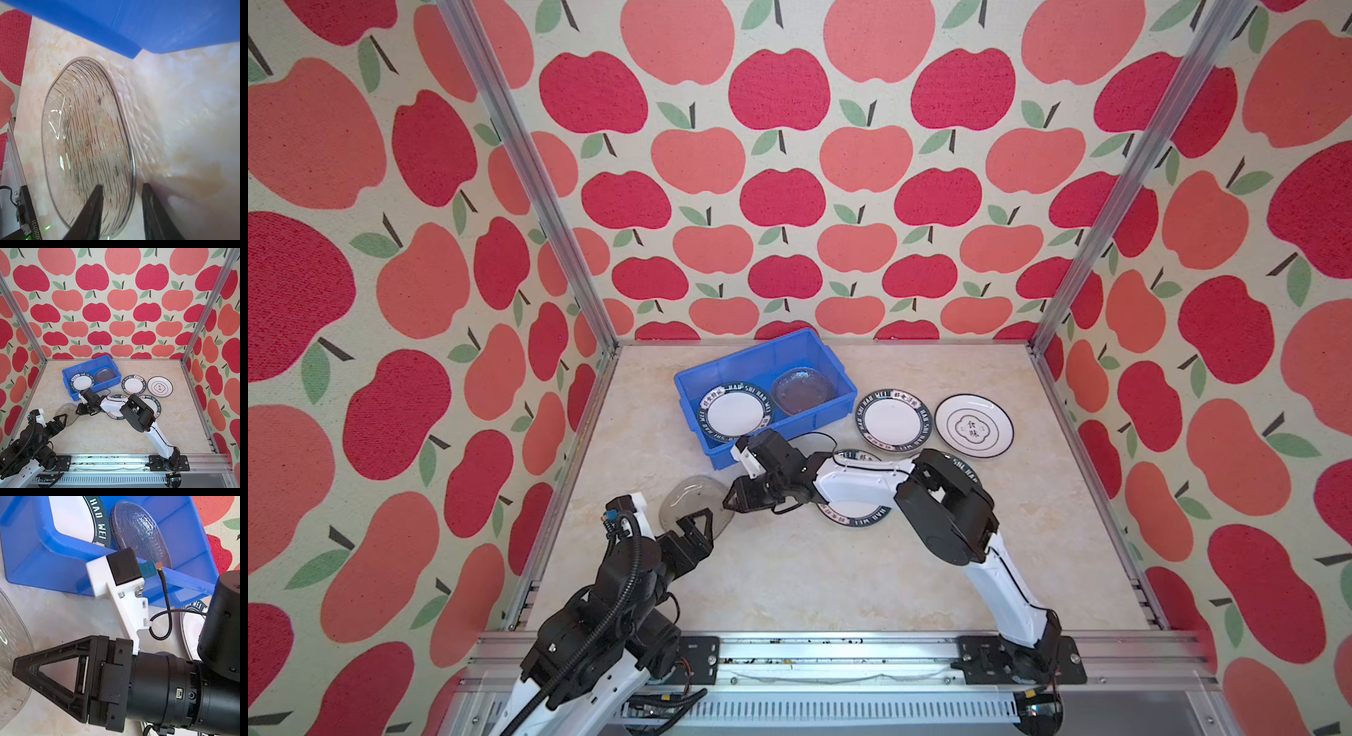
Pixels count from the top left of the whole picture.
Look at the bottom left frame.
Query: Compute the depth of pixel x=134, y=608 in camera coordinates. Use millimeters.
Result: 263 millimeters
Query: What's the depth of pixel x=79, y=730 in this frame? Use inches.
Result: 11.8 inches
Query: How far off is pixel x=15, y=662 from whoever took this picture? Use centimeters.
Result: 23.9 centimeters
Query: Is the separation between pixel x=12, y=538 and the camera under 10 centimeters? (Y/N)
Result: N
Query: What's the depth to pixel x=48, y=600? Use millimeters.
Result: 331 millimeters
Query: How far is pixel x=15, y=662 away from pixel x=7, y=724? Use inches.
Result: 2.2 inches
